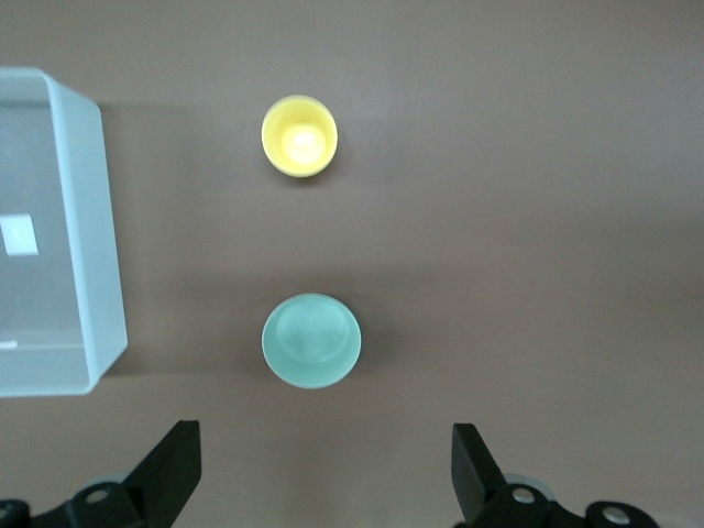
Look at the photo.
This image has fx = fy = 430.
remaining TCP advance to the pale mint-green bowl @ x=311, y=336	396 millimetres
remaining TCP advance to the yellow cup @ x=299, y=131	359 millimetres
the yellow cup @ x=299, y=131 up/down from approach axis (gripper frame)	up 194 millimetres
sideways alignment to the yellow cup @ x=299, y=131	left 56 millimetres
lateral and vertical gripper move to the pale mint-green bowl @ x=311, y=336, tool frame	left 48 millimetres and down 62 millimetres
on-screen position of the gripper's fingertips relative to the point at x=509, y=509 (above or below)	above
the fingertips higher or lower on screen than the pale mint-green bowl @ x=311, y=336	lower
